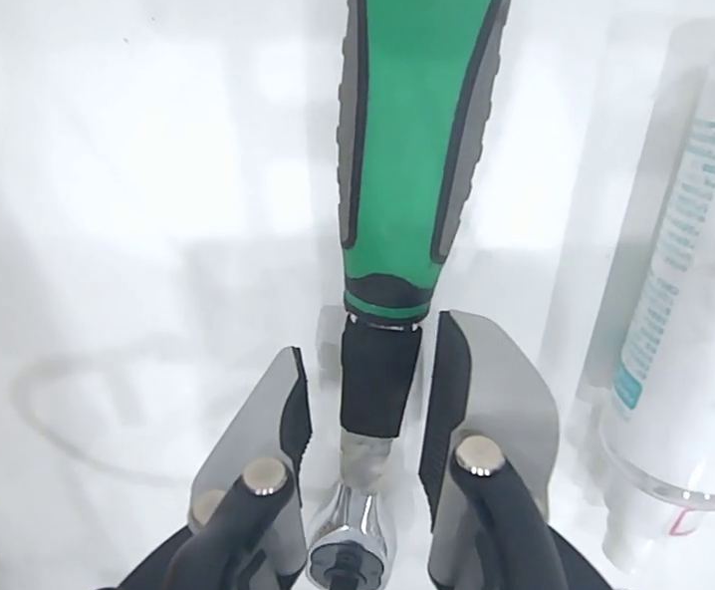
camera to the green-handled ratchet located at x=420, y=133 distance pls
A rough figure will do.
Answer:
Its depth is about 0.09 m.
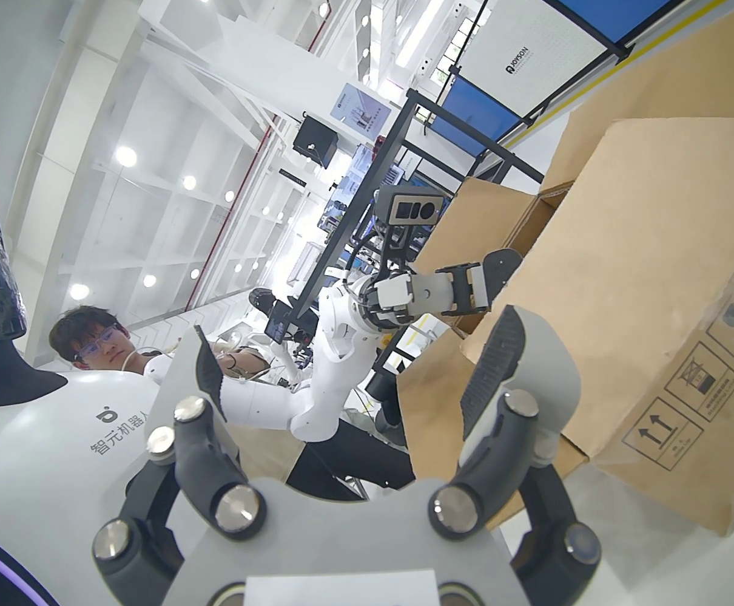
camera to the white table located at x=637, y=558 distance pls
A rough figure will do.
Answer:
Its depth is about 0.24 m.
